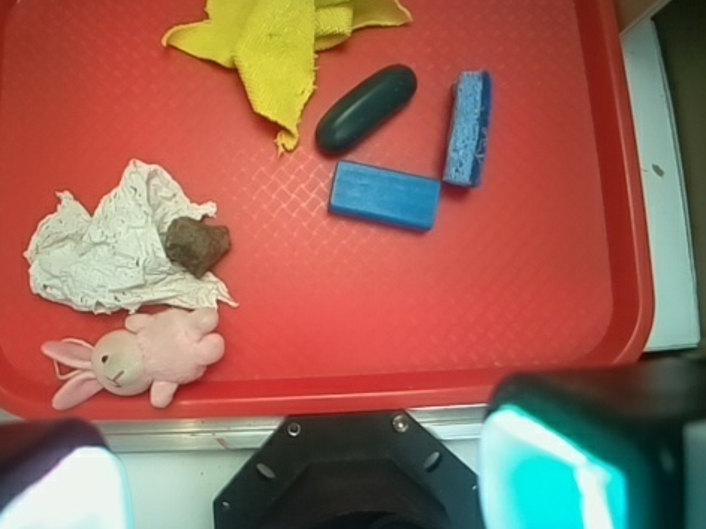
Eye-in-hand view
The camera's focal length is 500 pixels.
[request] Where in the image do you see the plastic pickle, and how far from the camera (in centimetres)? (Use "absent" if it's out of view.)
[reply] (367, 108), 28.8 cm
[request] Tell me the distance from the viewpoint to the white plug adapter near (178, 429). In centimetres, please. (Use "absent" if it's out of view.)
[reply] absent
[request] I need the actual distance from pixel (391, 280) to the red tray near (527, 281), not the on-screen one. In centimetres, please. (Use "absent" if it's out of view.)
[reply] ~8.3 cm
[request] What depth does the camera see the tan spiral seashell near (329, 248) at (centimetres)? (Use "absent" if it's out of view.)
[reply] absent
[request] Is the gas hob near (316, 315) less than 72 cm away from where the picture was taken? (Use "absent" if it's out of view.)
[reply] absent
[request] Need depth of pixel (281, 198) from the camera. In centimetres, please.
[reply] ~29.4 cm
